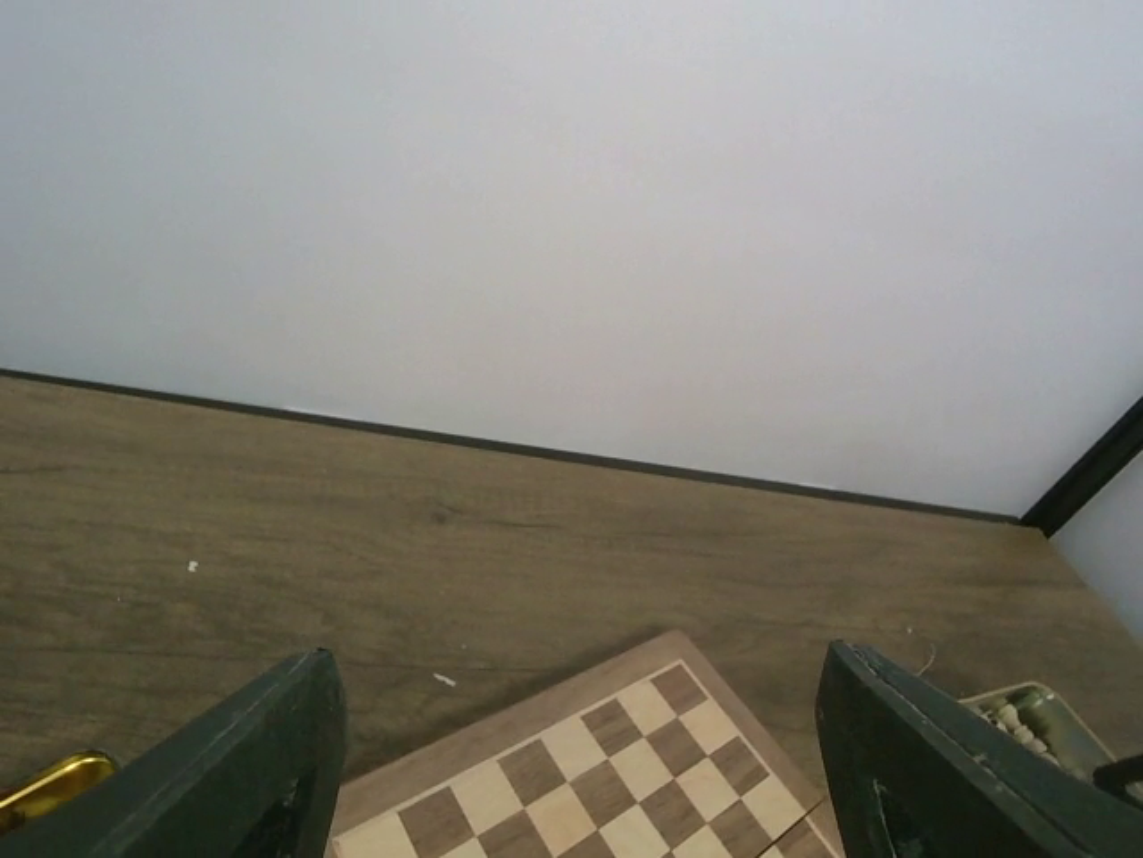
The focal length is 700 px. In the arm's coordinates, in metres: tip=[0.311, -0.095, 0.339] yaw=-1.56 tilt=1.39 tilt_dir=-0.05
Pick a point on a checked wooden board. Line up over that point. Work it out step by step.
Checked wooden board: at (636, 760)
Spot straight below the gripper: below the picture
Gap right in the picture ≈ 0.131 m
Gap up in the picture ≈ 0.171 m
Picture right, in the arm's axes = (cos(yaw), sin(yaw)) = (cos(-1.56), sin(-1.56)) = (0.011, -1.000)
Picture up, in the arm's axes = (-sin(yaw), cos(yaw)) = (1.000, 0.011)
Move = gap right × picture right + gap up × picture up = 0.131 × (0.011, -1.000) + 0.171 × (1.000, 0.011) = (0.172, -0.129) m
Goal = tip + move = (0.311, -0.095) + (0.172, -0.129) = (0.483, -0.224) m
Length of the move = √(0.172² + (-0.129)²) = 0.215 m
Lined up before the move (within 0.02 m)? 0.215 ≥ 0.02, so no
